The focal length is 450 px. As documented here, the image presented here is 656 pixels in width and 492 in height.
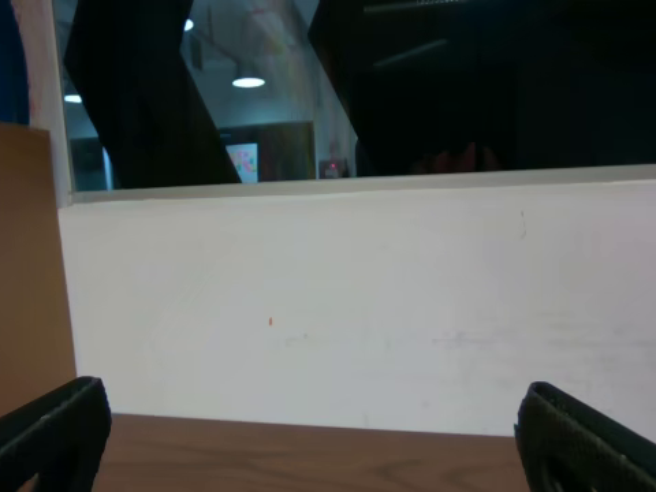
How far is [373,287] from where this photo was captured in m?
0.644

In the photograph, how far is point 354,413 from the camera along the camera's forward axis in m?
0.679

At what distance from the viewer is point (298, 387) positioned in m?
0.687

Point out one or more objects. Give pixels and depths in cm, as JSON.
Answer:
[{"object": "white wall", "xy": [417, 301], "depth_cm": 63.8}]

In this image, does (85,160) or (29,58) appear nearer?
(29,58)

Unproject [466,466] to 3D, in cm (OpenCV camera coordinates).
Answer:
(17.9, 28.6, 57.9)

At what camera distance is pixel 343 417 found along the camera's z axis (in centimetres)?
68.3

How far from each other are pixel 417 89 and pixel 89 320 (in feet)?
2.093

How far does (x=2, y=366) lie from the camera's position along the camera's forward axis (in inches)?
23.15

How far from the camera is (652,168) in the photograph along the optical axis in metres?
0.603

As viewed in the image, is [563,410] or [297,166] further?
[297,166]

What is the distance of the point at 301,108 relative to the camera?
0.664 metres

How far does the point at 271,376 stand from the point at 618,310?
1.631 feet

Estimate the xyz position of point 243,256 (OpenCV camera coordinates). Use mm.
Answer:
(-128, 15, 667)

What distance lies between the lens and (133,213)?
684 millimetres

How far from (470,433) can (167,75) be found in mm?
713

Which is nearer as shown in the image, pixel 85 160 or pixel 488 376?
pixel 488 376

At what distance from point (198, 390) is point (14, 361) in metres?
0.268
